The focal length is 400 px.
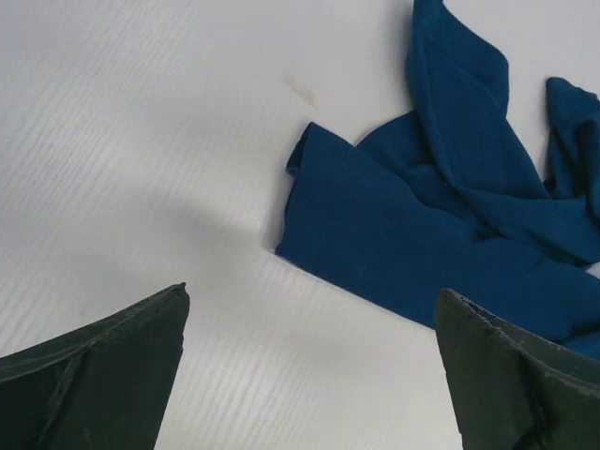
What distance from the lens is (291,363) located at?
26.4 cm

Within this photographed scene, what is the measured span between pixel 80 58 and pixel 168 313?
0.512 ft

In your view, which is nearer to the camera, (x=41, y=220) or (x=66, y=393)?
(x=66, y=393)

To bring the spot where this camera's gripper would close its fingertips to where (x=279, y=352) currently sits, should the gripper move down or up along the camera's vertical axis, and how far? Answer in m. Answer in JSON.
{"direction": "down", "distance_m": 0.057}

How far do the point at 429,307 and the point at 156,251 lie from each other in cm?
19.3

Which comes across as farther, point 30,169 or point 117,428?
point 30,169

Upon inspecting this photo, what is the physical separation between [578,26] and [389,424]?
374mm

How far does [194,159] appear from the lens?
235mm

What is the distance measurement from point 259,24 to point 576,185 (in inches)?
11.37

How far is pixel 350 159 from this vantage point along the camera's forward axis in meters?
0.260

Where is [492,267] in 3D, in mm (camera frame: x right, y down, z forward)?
(149, 33, 300)

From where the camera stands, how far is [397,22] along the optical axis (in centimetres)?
27.3

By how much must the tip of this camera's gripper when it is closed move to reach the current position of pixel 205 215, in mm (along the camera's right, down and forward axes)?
(-59, -31, 91)

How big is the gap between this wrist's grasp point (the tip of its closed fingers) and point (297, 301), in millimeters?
117

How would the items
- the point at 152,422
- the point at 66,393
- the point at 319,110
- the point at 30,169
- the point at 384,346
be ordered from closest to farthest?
the point at 66,393 < the point at 152,422 < the point at 30,169 < the point at 319,110 < the point at 384,346

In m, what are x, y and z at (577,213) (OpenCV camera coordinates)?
(0.229, -0.010, 0.313)

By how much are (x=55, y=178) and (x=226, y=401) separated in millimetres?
158

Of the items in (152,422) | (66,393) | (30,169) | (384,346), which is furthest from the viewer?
(384,346)

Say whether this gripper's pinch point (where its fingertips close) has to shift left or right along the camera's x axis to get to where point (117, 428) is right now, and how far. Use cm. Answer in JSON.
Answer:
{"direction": "left", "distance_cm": 4.9}

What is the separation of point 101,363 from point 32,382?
0.84 inches

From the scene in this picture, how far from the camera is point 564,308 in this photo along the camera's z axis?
1.082 ft

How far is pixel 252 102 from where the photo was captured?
0.800 ft

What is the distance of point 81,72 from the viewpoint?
214 mm

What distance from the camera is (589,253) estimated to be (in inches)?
12.84

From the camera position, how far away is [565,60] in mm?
332

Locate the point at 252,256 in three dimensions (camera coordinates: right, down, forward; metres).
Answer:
(-0.028, 0.019, 0.250)
